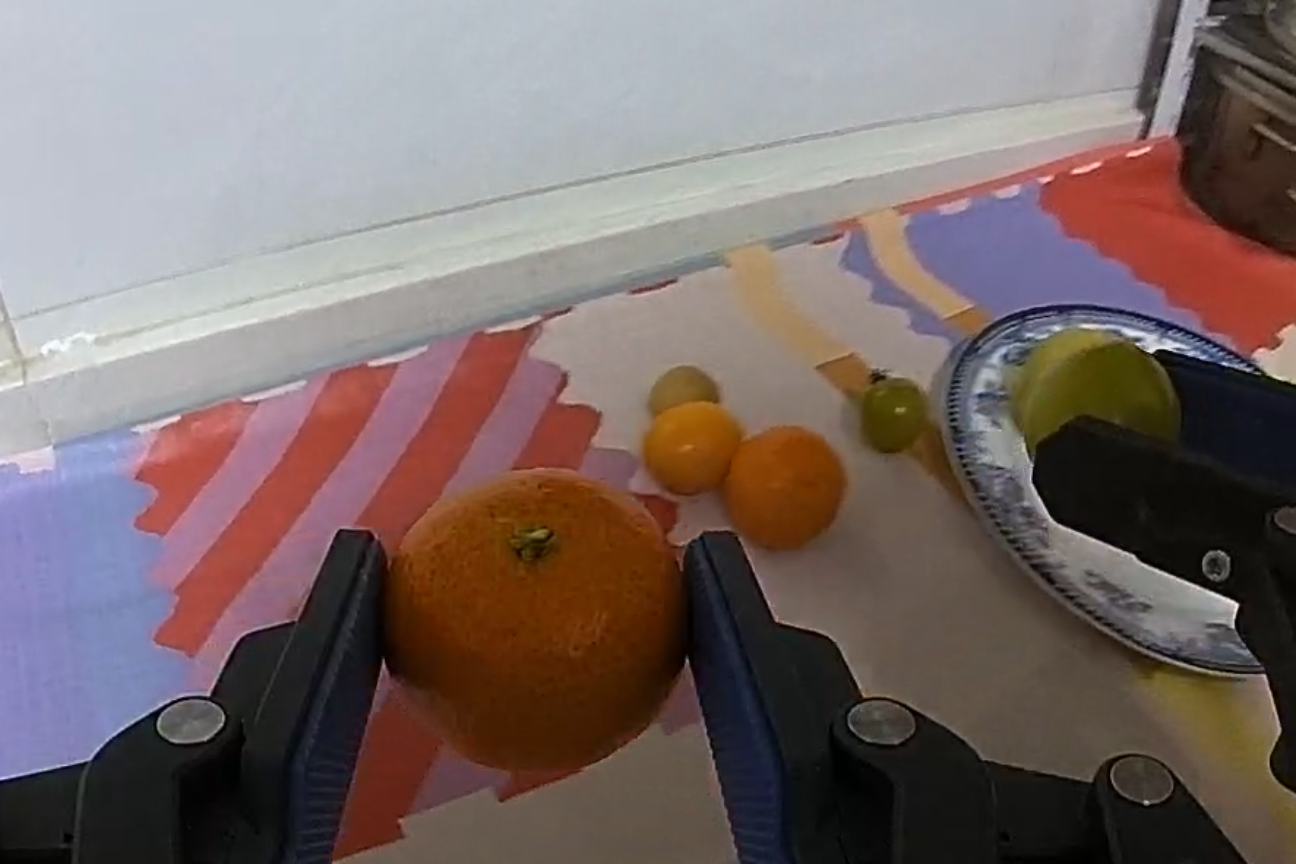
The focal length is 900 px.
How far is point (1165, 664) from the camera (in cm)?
23.6
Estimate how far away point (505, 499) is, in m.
0.113
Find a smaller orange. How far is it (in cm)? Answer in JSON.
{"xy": [783, 490], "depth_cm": 27.6}
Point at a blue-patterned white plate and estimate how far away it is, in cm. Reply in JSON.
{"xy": [1173, 622], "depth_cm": 23.9}
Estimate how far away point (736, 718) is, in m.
0.087
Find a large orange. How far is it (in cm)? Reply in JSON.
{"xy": [531, 601], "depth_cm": 10.2}
